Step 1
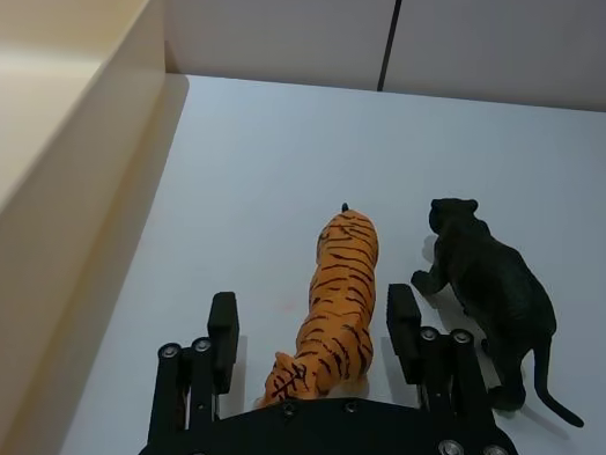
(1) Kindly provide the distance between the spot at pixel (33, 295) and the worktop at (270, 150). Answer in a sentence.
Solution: The distance of the spot at pixel (33, 295) from the worktop at (270, 150) is about 170 mm.
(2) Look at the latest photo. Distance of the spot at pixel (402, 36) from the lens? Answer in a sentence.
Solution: In camera coordinates, the spot at pixel (402, 36) has a depth of 334 mm.
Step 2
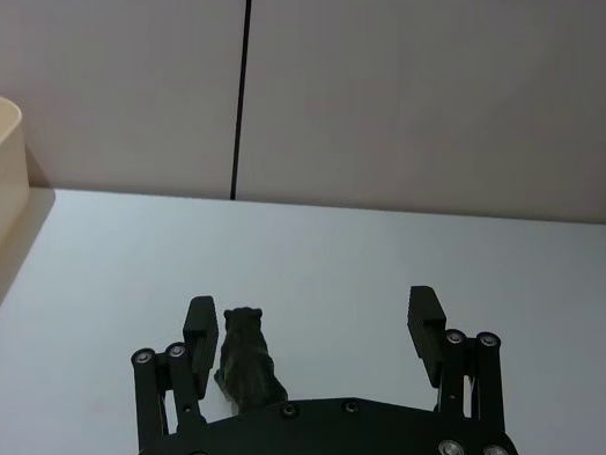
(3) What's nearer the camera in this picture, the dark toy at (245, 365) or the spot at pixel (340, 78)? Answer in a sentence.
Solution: Between the dark toy at (245, 365) and the spot at pixel (340, 78), the one more in the foreground is the dark toy at (245, 365).
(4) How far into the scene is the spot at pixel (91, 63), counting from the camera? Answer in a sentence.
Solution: From the lens, the spot at pixel (91, 63) is about 342 mm away.
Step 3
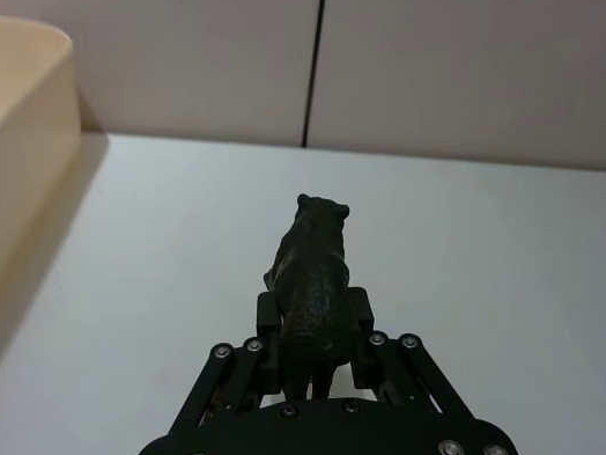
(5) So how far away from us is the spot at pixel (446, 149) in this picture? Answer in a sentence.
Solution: The spot at pixel (446, 149) appears at a camera distance of 383 mm.
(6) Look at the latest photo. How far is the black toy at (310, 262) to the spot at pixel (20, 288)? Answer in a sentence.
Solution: The direct distance between the black toy at (310, 262) and the spot at pixel (20, 288) works out to 169 mm.
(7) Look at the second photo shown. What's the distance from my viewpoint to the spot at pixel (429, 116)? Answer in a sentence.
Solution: Measured from the camera, the spot at pixel (429, 116) is 391 mm away.
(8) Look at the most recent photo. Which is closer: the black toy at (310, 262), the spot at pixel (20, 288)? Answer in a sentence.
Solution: For the black toy at (310, 262) versus the spot at pixel (20, 288), closer to the camera is the black toy at (310, 262).
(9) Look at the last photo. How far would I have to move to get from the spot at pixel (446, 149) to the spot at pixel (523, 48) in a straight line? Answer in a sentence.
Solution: In the real scene, the spot at pixel (446, 149) and the spot at pixel (523, 48) are separated by 96 mm, point to point.
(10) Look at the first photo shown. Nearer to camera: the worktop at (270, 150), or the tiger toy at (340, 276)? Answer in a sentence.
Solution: The nearer to the camera, of the worktop at (270, 150) and the tiger toy at (340, 276), is the tiger toy.
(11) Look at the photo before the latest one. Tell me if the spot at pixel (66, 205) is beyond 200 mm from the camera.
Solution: Yes
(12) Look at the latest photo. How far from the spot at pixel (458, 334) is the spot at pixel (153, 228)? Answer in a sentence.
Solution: Going straight from the spot at pixel (153, 228) to the spot at pixel (458, 334) covers 188 mm.
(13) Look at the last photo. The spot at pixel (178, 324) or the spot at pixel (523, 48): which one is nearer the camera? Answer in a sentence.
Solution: In the depth comparison of the spot at pixel (178, 324) and the spot at pixel (523, 48), the closer one is the spot at pixel (178, 324).
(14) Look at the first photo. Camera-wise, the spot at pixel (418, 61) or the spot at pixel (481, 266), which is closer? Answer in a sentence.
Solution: Of the spot at pixel (418, 61) and the spot at pixel (481, 266), the shallower in depth is the spot at pixel (481, 266).
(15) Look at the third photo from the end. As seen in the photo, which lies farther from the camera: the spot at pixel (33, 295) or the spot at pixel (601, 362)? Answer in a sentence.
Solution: When the spot at pixel (33, 295) and the spot at pixel (601, 362) are compared by camera distance, the farther is the spot at pixel (601, 362).
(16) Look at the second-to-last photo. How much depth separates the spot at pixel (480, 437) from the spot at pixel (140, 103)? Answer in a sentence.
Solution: Measured from the camera, the spot at pixel (140, 103) sits behind the spot at pixel (480, 437) by 259 mm.
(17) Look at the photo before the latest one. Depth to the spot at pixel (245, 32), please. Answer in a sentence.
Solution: The image puts the spot at pixel (245, 32) at a depth of 338 mm.
